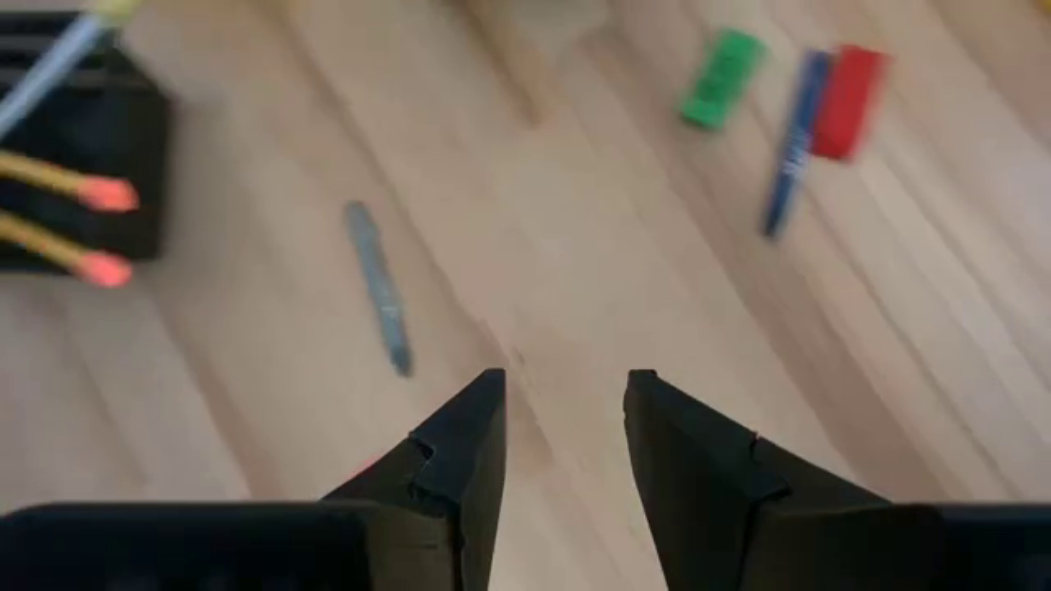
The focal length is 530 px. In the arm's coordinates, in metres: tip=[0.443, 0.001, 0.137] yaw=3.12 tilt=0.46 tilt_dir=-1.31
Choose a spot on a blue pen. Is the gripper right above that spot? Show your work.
Blue pen: pixel (792, 138)
Going straight down, the gripper lands at: (585, 364)
Offset right in the image ~ 0.096 m
Offset up in the image ~ 0.102 m
Image right, in the arm's axes = (cos(yaw), sin(yaw)) = (cos(3.12), sin(3.12)) = (-1.000, 0.022)
Image up, in the arm's axes = (-sin(yaw), cos(yaw)) = (-0.022, -1.000)
Move = offset right * image right + offset up * image up = 0.096 * (-1.000, 0.022) + 0.102 * (-0.022, -1.000) = (-0.098, -0.100) m
Target = tip + move = (0.443, 0.001) + (-0.098, -0.100) = (0.345, -0.099) m
Distance to move = sqrt((-0.098)**2 + (-0.100)**2) = 0.140 m
Lined up (within 0.02 m)? 0.140 >= 0.02, so no
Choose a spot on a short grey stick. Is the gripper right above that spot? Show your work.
Short grey stick: pixel (380, 309)
Going straight down, the gripper lands at: (585, 364)
Offset right in the image ~ -0.099 m
Offset up in the image ~ 0.026 m
Image right, in the arm's axes = (cos(yaw), sin(yaw)) = (cos(3.12), sin(3.12)) = (-1.000, 0.022)
Image up, in the arm's axes = (-sin(yaw), cos(yaw)) = (-0.022, -1.000)
Move = offset right * image right + offset up * image up = -0.099 * (-1.000, 0.022) + 0.026 * (-0.022, -1.000) = (0.098, -0.028) m
Target = tip + move = (0.443, 0.001) + (0.098, -0.028) = (0.541, -0.027) m
Distance to move = sqrt(0.098**2 + (-0.028)**2) = 0.102 m
Lined up (within 0.02 m)? 0.102 >= 0.02, so no
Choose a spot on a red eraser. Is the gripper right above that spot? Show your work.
Red eraser: pixel (846, 99)
Going straight down, the gripper lands at: (585, 364)
Offset right in the image ~ 0.118 m
Offset up in the image ~ 0.119 m
Image right, in the arm's axes = (cos(yaw), sin(yaw)) = (cos(3.12), sin(3.12)) = (-1.000, 0.022)
Image up, in the arm's axes = (-sin(yaw), cos(yaw)) = (-0.022, -1.000)
Move = offset right * image right + offset up * image up = 0.118 * (-1.000, 0.022) + 0.119 * (-0.022, -1.000) = (-0.121, -0.116) m
Target = tip + move = (0.443, 0.001) + (-0.121, -0.116) = (0.322, -0.115) m
Distance to move = sqrt((-0.121)**2 + (-0.116)**2) = 0.168 m
Lined up (within 0.02 m)? 0.168 >= 0.02, so no
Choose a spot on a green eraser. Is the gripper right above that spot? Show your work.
Green eraser: pixel (723, 76)
Going straight down, the gripper lands at: (585, 364)
Offset right in the image ~ 0.065 m
Offset up in the image ~ 0.131 m
Image right, in the arm's axes = (cos(yaw), sin(yaw)) = (cos(3.12), sin(3.12)) = (-1.000, 0.022)
Image up, in the arm's axes = (-sin(yaw), cos(yaw)) = (-0.022, -1.000)
Move = offset right * image right + offset up * image up = 0.065 * (-1.000, 0.022) + 0.131 * (-0.022, -1.000) = (-0.068, -0.130) m
Target = tip + move = (0.443, 0.001) + (-0.068, -0.130) = (0.375, -0.129) m
Distance to move = sqrt((-0.068)**2 + (-0.130)**2) = 0.147 m
Lined up (within 0.02 m)? 0.147 >= 0.02, so no
